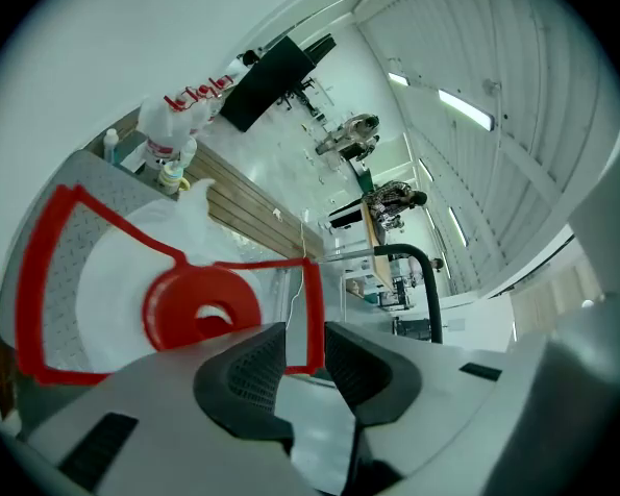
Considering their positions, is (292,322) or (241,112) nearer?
(292,322)

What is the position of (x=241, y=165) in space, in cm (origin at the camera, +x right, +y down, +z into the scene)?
(-67.2, -81.9, 137.4)

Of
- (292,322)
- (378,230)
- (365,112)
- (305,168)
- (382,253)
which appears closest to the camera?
(382,253)

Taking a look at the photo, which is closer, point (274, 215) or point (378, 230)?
point (274, 215)

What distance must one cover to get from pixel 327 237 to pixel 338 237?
440 millimetres

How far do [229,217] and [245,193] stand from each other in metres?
0.34

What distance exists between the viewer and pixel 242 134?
4.863ft

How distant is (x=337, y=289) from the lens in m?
0.59

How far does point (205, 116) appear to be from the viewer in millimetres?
712

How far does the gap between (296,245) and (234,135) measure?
136.5 centimetres

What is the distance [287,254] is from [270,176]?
99.1 centimetres

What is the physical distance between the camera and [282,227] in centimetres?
148.8

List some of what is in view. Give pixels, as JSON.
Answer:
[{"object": "red cap", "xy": [200, 308]}]

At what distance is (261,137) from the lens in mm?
1764

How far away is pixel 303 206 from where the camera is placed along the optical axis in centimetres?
213.9

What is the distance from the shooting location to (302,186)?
90.66 inches

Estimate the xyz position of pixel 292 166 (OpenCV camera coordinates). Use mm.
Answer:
(-261, -1233, 2210)

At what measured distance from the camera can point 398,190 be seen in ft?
6.35
